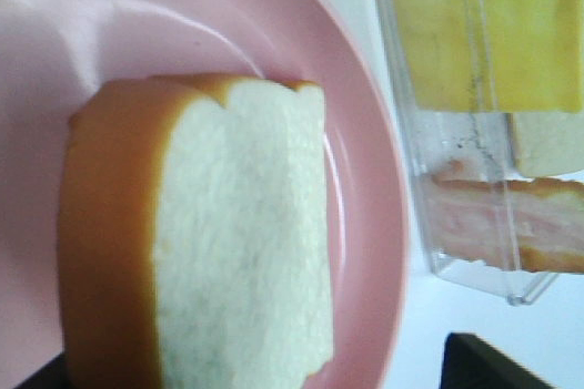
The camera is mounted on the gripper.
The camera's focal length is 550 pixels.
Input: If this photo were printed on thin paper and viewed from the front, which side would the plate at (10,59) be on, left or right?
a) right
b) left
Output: b
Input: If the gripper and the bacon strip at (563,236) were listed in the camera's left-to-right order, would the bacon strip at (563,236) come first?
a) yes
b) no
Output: b
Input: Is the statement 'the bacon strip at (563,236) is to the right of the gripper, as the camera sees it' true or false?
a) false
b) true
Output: b
